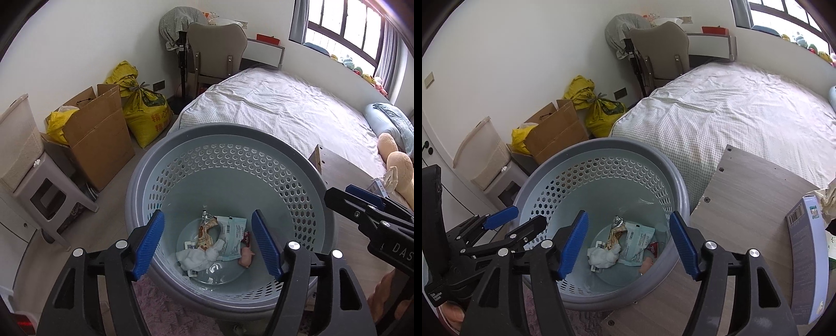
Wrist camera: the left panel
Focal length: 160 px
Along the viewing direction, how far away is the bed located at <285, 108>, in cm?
About 58.5 centimeters from the camera.

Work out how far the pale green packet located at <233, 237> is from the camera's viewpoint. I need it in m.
The depth is 0.346 meters.

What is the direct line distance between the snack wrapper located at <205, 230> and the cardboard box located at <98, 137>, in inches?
~29.5 inches

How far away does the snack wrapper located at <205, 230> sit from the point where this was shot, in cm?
Somewhere near 36.2 centimeters.

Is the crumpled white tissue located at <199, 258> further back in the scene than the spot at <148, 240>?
yes

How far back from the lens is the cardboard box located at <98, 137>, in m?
The depth is 0.691 meters.

